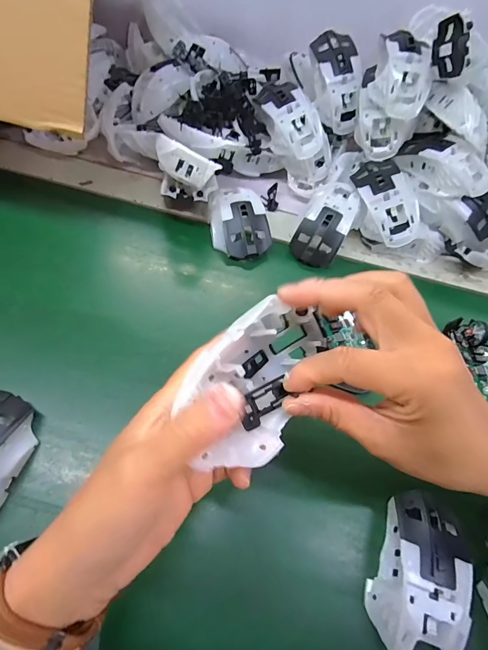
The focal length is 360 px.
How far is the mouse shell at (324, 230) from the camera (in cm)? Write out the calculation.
Edge pixels: (347, 183), (305, 264)
Real size ≈ 11.0 cm
Apparent size = √((347 - 305)² + (264 - 183)²) = 91 px
Depth = focal length · real size / apparent size = 360 · 11.0 / 91 = 43.5 cm
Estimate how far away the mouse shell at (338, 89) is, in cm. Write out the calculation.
Edge pixels: (331, 29), (343, 135)
Real size ≈ 13.0 cm
Apparent size = √((343 - 331)² + (135 - 29)²) = 107 px
Depth = focal length · real size / apparent size = 360 · 13.0 / 107 = 43.7 cm
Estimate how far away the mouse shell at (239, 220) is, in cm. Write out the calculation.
Edge pixels: (239, 188), (239, 260)
Real size ≈ 8.4 cm
Apparent size = 260 - 188 = 72 px
Depth = focal length · real size / apparent size = 360 · 8.4 / 72 = 42.0 cm
